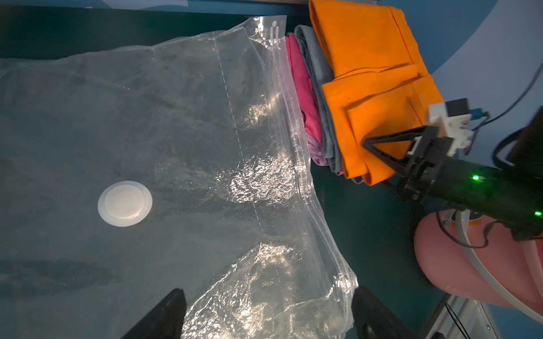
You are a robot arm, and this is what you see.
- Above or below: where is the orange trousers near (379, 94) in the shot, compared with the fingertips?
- above
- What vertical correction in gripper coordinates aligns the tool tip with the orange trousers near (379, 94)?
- 5.8 cm up
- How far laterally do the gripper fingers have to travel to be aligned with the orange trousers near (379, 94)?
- 17.9 cm right
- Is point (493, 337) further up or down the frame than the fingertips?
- down
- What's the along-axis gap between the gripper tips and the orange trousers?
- approx. 26.5 cm
